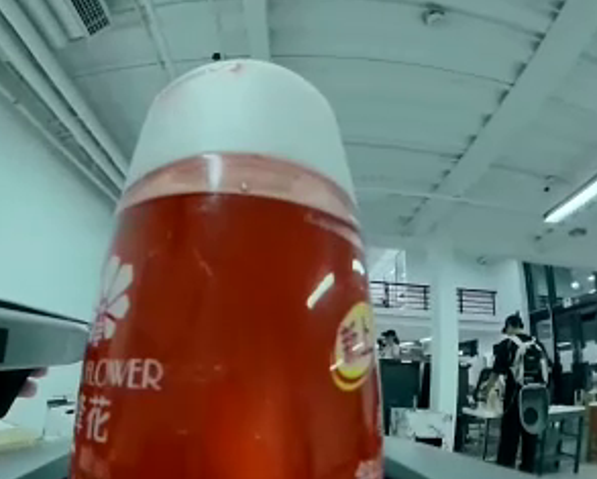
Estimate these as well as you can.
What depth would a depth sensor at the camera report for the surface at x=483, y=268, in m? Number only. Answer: 6.5
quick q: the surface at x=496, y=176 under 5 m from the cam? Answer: yes
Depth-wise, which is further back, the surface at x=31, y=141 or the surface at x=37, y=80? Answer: surface at x=31, y=141
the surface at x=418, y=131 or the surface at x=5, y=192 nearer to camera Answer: surface at x=5, y=192
